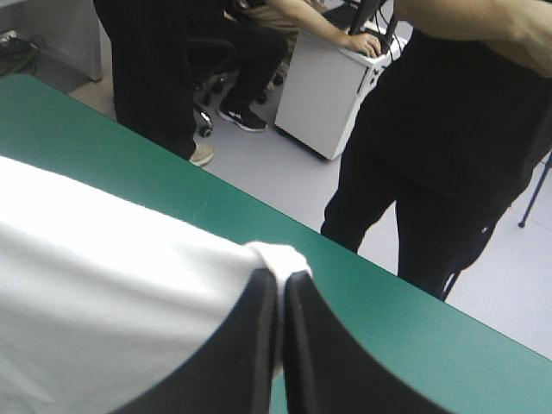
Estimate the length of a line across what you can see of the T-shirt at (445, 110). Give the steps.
Physical size ≈ 36.6 cm
Opposite edges: (381, 77), (538, 160)
Apparent size = √((538 − 381)² + (160 − 77)²) = 178 px
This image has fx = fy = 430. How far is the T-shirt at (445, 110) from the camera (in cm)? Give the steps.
Depth = focal length × physical size ÷ apparent size = 430 × 36.6 ÷ 178 = 88.4 cm
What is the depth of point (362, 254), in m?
1.712
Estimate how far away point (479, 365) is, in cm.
67.5
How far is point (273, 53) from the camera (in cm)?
190.3
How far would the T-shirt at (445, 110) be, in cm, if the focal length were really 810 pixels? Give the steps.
Depth = focal length × physical size ÷ apparent size = 810 × 36.6 ÷ 178 = 166.6 cm
